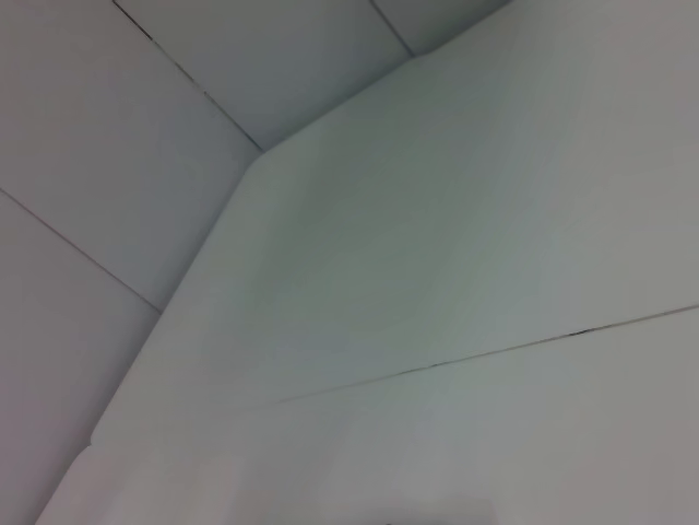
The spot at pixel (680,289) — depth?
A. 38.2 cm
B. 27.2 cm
A
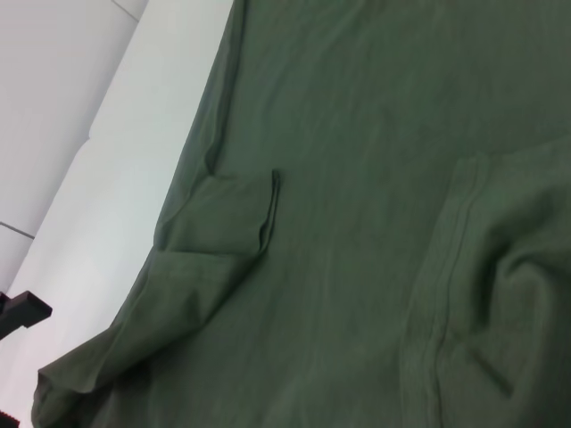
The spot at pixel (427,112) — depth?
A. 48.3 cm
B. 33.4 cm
B
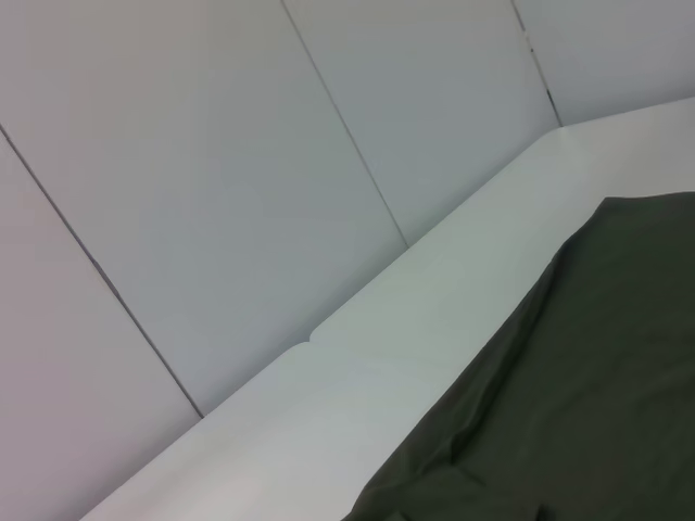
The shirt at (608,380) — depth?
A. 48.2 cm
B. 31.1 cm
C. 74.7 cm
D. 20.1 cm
A
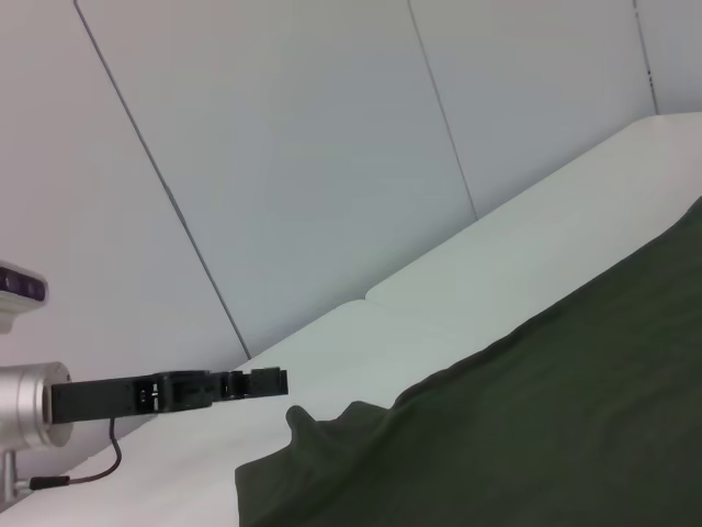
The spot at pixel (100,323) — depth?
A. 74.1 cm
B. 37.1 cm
A
